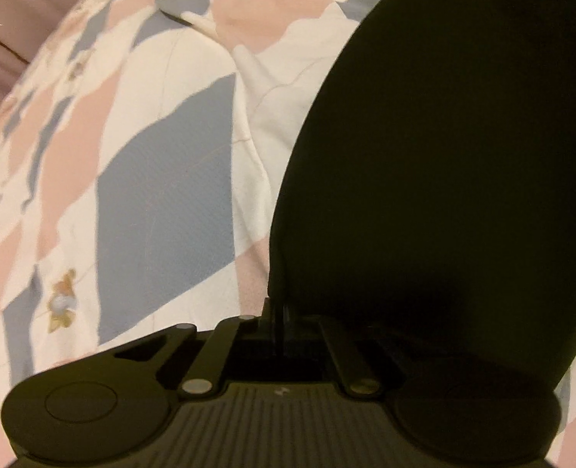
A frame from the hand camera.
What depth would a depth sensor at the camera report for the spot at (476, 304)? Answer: 0.101 meters
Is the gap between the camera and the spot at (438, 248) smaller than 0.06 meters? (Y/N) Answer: N
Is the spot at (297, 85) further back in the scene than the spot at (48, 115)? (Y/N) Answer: N
